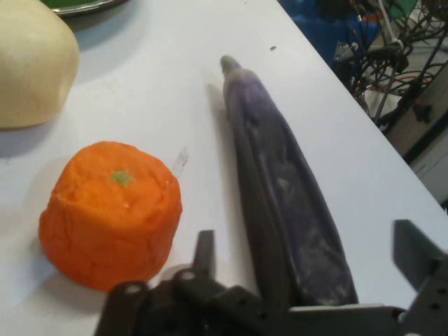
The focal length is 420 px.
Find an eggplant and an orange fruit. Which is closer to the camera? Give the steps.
Eggplant: at (281, 182), depth ~ 24.5 cm
Orange fruit: at (111, 211), depth ~ 17.0 cm
Compare the depths: 17.0 < 24.5
Closer: orange fruit
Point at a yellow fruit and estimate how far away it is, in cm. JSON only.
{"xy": [27, 64], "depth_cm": 20.2}
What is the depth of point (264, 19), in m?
0.399
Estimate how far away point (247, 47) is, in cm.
36.2
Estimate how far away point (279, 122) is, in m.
0.281
